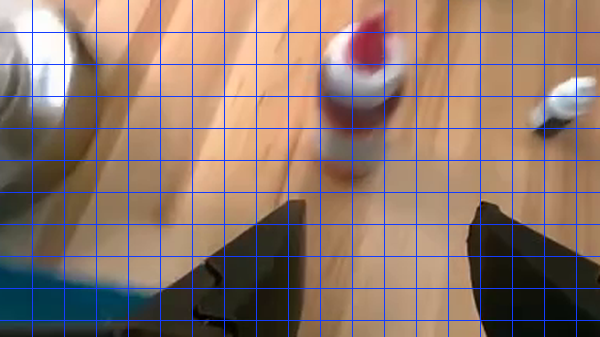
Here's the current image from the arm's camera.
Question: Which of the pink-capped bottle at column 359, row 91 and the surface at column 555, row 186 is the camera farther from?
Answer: the surface at column 555, row 186

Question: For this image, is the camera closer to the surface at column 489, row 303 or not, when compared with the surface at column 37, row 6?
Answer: yes

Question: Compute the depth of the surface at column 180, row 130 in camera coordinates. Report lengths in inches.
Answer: 10.6 inches

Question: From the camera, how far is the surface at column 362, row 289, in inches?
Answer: 9.5 inches

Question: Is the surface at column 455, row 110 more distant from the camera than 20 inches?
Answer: no

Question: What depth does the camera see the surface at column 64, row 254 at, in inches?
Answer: 9.9 inches

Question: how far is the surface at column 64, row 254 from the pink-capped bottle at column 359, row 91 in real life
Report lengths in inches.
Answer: 6.6 inches

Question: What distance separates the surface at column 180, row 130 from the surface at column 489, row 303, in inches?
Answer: 8.2 inches

